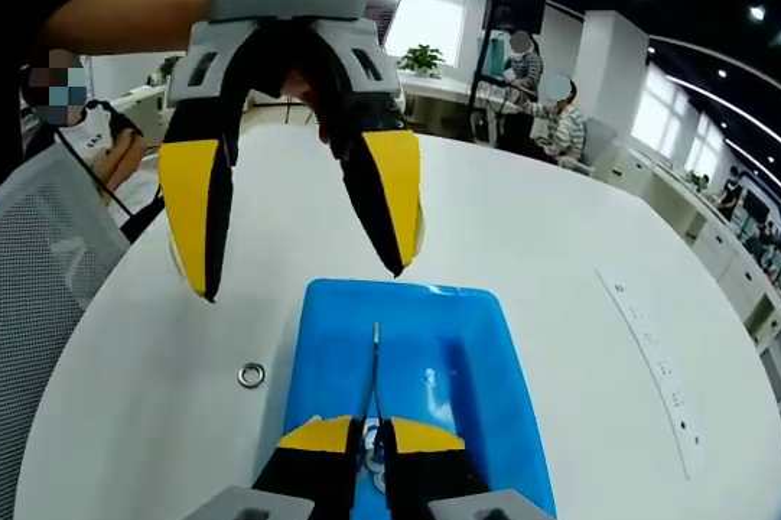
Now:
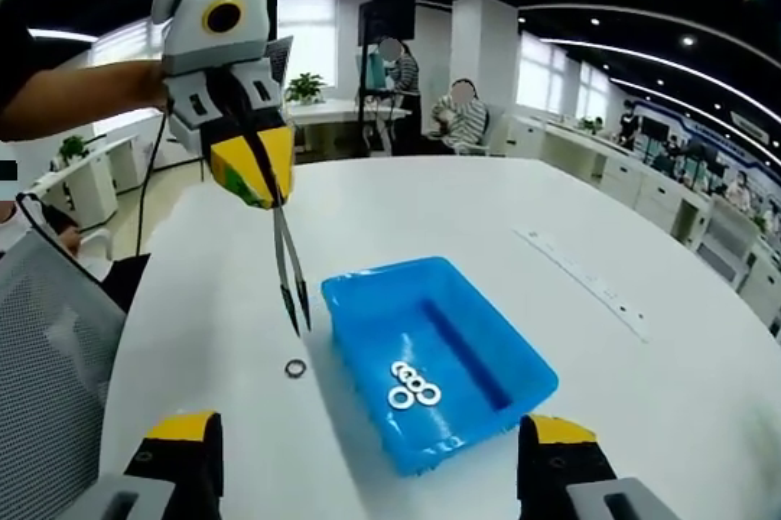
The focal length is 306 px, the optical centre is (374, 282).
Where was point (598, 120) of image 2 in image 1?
[705, 178]
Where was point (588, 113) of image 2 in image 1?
[697, 167]
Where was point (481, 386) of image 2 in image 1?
hidden
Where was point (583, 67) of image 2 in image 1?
[702, 118]
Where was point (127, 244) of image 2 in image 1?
hidden
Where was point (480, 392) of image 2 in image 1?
hidden
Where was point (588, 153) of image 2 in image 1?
[689, 209]
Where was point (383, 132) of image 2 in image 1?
[491, 122]
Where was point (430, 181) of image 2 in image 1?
[522, 185]
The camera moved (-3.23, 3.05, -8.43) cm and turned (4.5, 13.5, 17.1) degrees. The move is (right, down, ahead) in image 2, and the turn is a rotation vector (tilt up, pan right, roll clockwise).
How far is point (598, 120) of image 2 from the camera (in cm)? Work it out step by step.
In image 1: (705, 178)
Lens distortion: too large to triangulate
Depth by eye ≈ 386.1 cm
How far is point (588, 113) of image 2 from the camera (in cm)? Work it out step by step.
In image 1: (697, 167)
Lens distortion: too large to triangulate
Depth by eye ≈ 439.3 cm
